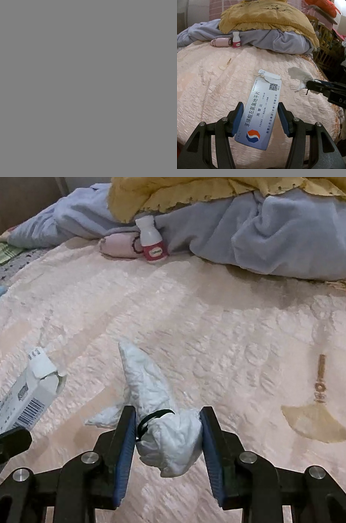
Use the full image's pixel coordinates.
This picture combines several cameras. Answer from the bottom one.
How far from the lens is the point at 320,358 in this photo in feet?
0.729

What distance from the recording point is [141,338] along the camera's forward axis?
0.328 m

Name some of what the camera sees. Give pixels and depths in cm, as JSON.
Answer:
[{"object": "crumpled white tissue", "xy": [158, 407], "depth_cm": 11.3}]

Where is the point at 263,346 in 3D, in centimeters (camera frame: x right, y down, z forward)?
(10.7, -0.5, 26.0)

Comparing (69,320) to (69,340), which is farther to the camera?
(69,320)

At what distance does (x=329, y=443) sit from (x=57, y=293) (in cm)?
57.4

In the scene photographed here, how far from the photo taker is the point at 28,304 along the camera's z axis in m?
0.498

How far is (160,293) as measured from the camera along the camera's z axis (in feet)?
1.281

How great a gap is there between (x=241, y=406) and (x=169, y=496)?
0.107m

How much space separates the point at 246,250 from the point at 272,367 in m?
0.176

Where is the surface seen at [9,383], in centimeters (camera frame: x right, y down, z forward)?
(-26.5, 5.3, 30.7)

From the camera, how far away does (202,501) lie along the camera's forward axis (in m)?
0.152

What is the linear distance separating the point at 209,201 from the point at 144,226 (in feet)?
0.540

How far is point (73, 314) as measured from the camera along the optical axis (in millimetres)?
411

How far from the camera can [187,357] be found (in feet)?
0.931

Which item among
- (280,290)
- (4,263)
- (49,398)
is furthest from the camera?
(4,263)

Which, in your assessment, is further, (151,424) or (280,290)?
(280,290)

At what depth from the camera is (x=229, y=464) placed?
74 mm
